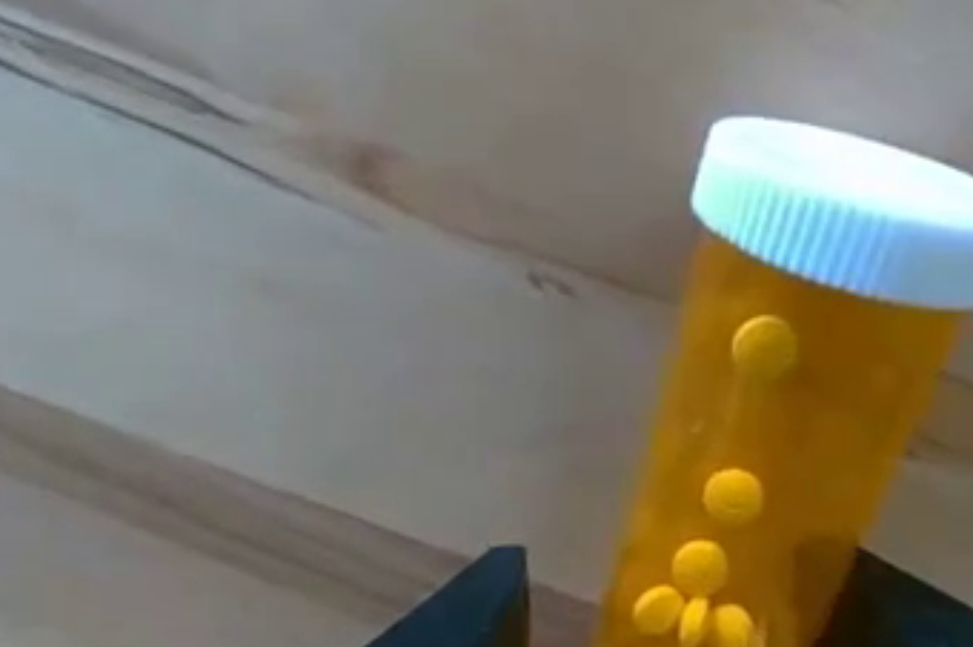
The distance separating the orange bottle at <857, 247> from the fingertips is 51 millimetres.
